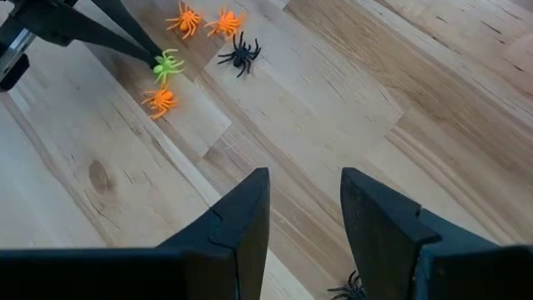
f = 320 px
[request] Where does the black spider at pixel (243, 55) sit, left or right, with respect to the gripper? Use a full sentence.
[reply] To reach the black spider at pixel (243, 55), the hand has to go left.
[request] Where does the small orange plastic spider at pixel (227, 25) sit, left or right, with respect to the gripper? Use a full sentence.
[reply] To reach the small orange plastic spider at pixel (227, 25), the hand has to go left.
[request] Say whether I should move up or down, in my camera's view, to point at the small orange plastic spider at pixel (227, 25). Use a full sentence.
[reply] For the fingers to point right at the small orange plastic spider at pixel (227, 25), the wrist-cam view says move up.
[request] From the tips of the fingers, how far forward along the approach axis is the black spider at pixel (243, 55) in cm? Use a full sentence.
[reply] The gripper's remaining advance to be level with the black spider at pixel (243, 55) is 15.3 centimetres.
